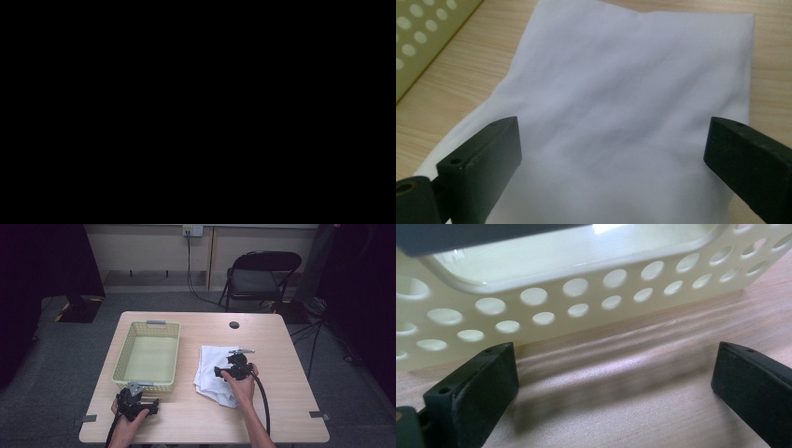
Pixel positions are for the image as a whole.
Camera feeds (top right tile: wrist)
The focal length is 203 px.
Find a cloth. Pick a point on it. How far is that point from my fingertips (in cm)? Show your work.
Where the fingertips would meet: pixel (609, 127), depth ~ 11.2 cm
Cloth: pixel (620, 92), depth ~ 13.1 cm
Forward = object depth - fingertip depth = 13.1 - 11.2 = 1.9 cm
Right of the fingertips ~ 0.9 cm
Down from the fingertips ~ -2.1 cm
Distance = sqrt(forward**2 + right**2 + down**2) = sqrt(1.9**2 + 0.9**2 + (-2.1)**2) = 3.0 cm
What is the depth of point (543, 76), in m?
0.147
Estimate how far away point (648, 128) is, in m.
0.120
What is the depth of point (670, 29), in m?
0.141
